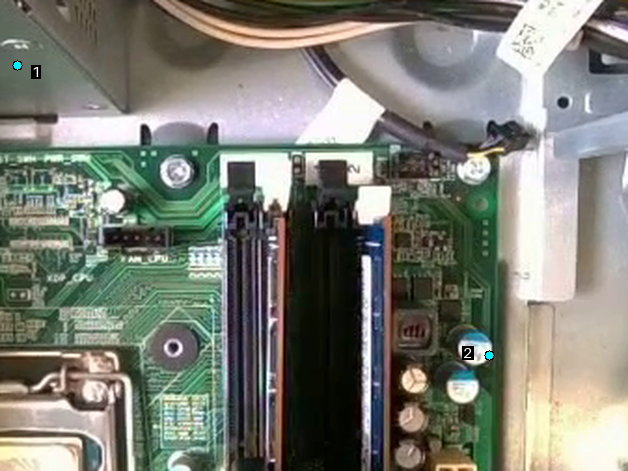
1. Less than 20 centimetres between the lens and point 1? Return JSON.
{"answer": true}
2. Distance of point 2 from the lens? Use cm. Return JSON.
{"answer_cm": 18.1}
